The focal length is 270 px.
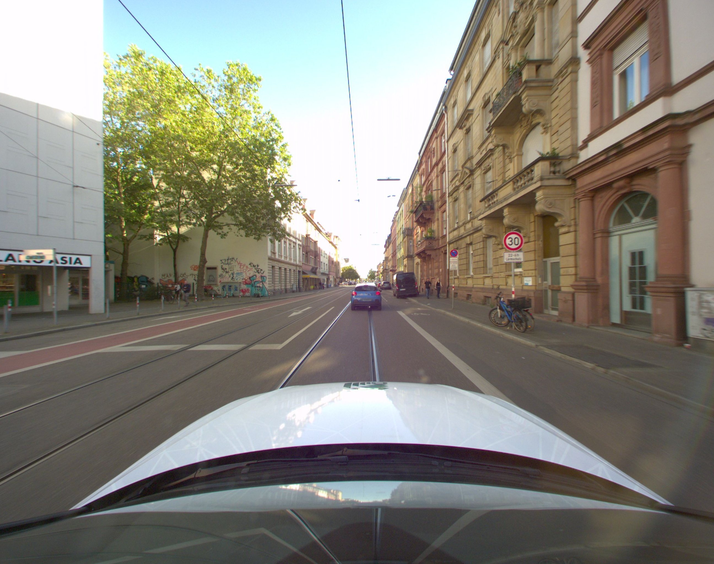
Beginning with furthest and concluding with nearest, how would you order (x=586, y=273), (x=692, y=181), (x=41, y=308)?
(x=41, y=308) → (x=586, y=273) → (x=692, y=181)

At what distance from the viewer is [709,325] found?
4982 millimetres

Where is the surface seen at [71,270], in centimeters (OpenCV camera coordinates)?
(-1771, -61, 1630)

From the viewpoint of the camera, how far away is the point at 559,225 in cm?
900

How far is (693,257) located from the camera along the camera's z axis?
18.4 ft

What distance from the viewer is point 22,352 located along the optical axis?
679 centimetres

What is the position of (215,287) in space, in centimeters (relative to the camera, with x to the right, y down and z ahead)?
(-1635, 84, 2976)

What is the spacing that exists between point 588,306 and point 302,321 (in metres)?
9.49

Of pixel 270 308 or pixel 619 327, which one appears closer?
pixel 619 327

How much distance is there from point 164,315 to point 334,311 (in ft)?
32.0

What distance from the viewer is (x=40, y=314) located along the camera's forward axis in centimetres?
1509

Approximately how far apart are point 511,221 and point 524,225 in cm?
59

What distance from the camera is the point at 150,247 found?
96.0ft

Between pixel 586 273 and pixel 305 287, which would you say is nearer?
pixel 586 273

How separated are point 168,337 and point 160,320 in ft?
19.3

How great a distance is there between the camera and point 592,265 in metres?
7.96

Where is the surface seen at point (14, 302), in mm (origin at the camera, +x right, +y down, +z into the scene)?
(-19286, 1192, 14834)

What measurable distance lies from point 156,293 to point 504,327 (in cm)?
2998

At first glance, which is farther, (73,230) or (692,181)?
(73,230)

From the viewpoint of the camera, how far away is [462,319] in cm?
1102

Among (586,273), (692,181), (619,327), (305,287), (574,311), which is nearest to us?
(692,181)

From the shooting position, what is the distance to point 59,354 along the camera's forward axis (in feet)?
20.9

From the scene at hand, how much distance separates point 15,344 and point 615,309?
1744 centimetres
